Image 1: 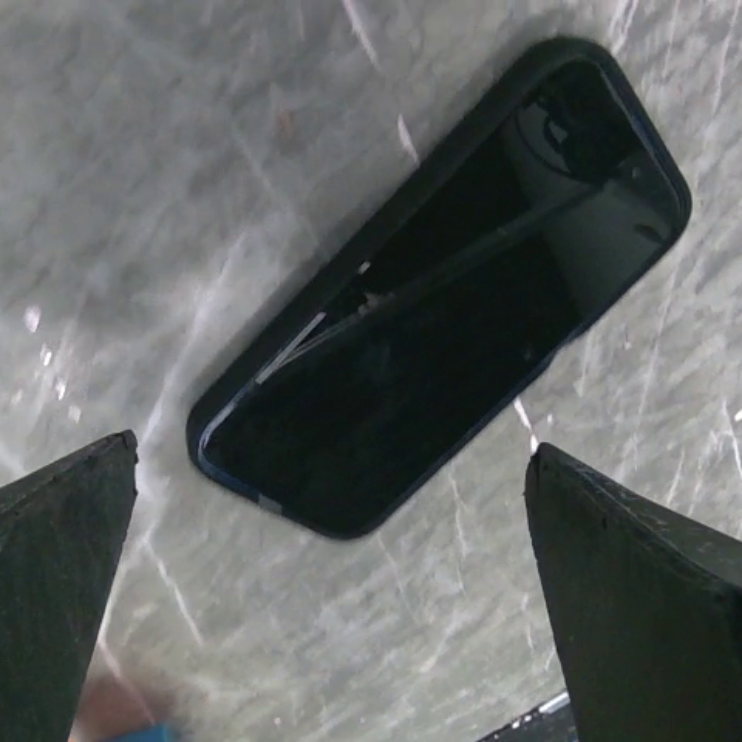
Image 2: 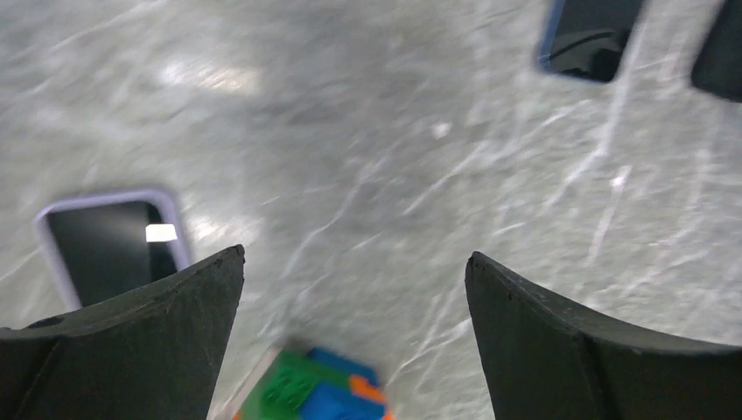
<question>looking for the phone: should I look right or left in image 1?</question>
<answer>right</answer>
